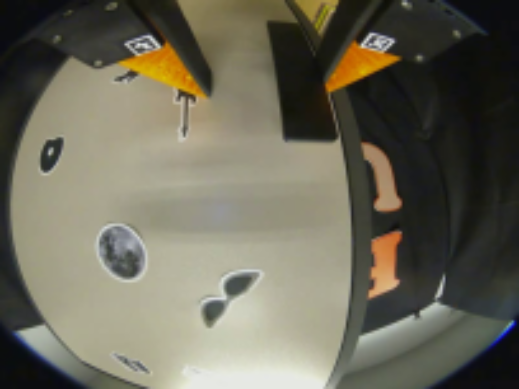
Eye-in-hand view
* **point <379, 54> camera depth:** 7.2 cm
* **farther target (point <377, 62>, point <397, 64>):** point <397, 64>
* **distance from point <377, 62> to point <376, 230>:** 60.9 cm
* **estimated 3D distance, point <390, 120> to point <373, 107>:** 8.5 cm
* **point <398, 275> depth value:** 58.7 cm
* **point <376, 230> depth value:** 57.1 cm
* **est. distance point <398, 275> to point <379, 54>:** 79.9 cm
